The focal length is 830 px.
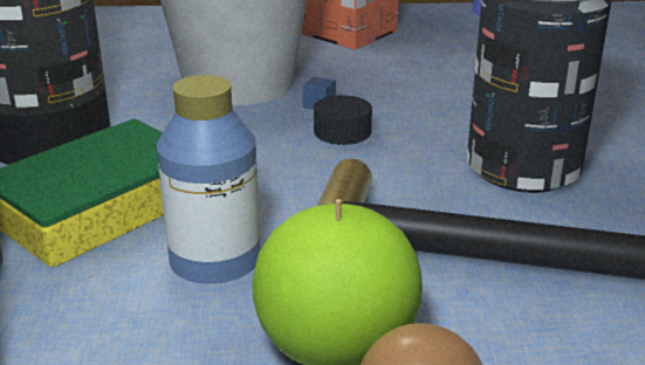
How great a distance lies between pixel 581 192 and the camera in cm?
55.5

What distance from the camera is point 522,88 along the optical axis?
0.515 metres

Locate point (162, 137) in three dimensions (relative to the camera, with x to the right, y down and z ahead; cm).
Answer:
(-8.5, -2.4, 44.7)

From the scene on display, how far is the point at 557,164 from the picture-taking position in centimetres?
53.9

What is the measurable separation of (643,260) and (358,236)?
0.589 ft

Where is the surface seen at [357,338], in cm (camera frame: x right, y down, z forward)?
(1.6, 6.9, 36.9)

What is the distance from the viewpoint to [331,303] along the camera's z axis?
0.363 metres

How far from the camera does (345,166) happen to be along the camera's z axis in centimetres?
53.2

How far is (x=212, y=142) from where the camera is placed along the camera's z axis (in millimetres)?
432

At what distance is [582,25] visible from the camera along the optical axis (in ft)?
1.619

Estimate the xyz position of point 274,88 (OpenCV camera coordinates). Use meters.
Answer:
(-0.039, -0.077, 0.682)

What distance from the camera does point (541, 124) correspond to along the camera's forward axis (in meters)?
0.523

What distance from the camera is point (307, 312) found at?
0.366m
